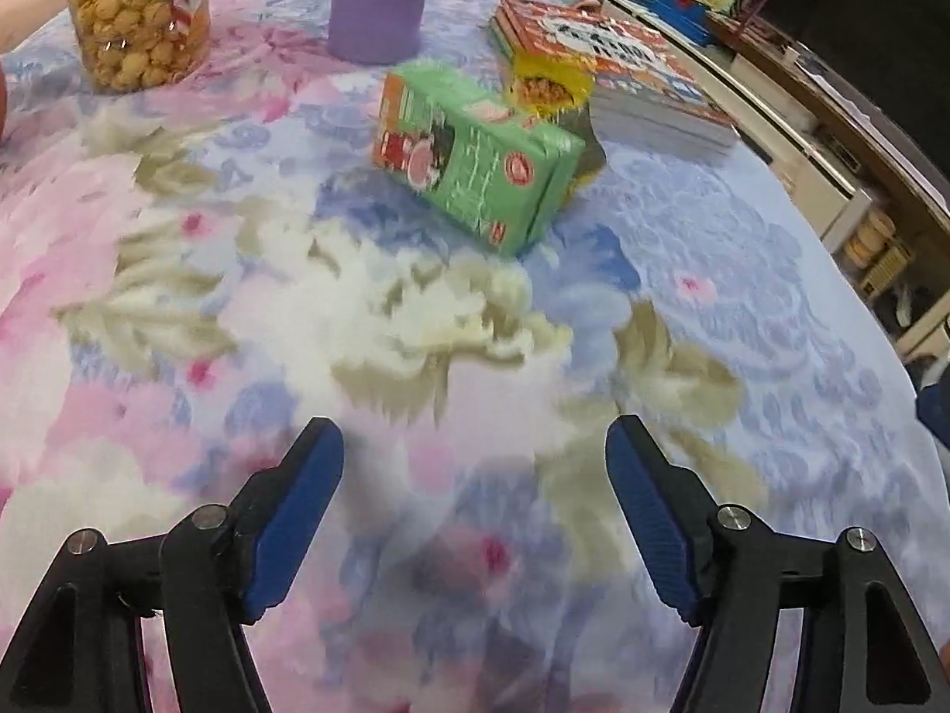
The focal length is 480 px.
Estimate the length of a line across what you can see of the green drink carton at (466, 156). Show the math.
True size ≈ 5.5 cm
Opposite edges: (437, 208), (501, 95)
Apparent size = √((501 − 437)² + (208 − 95)²) = 130 px
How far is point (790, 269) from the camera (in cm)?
23.7
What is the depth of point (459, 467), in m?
0.130
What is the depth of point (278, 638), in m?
0.091
